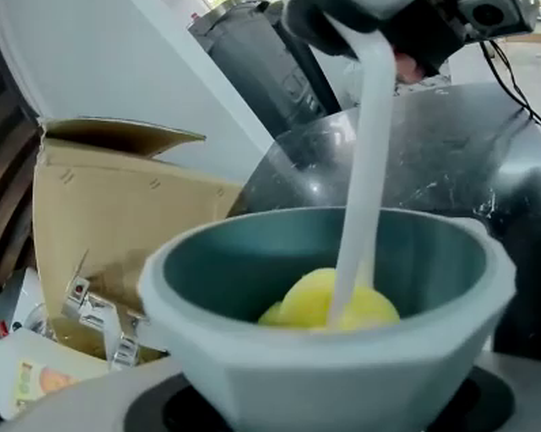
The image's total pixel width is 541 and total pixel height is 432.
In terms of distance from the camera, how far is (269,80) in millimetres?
899

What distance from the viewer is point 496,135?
14.6 cm

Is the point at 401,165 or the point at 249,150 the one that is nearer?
the point at 401,165

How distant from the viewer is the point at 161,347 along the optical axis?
255 mm

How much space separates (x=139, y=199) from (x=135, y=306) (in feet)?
0.528

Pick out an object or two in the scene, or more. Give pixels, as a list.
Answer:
- cup [326,351]

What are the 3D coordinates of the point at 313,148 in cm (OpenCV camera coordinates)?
(7.6, -12.7, 37.4)

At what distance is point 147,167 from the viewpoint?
30.6cm

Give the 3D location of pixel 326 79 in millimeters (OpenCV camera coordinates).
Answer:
(339, -944, 1261)

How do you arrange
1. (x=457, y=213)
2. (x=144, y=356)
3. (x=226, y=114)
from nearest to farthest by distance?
1. (x=457, y=213)
2. (x=144, y=356)
3. (x=226, y=114)

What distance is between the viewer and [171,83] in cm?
66.7

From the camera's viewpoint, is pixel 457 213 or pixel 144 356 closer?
pixel 457 213

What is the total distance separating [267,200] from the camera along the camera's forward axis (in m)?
0.359

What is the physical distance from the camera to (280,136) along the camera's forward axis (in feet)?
1.716

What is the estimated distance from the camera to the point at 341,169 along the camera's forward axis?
0.284 metres

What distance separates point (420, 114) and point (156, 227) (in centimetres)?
44.3

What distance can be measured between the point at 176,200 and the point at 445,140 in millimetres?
402

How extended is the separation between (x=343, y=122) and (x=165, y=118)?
2.521ft
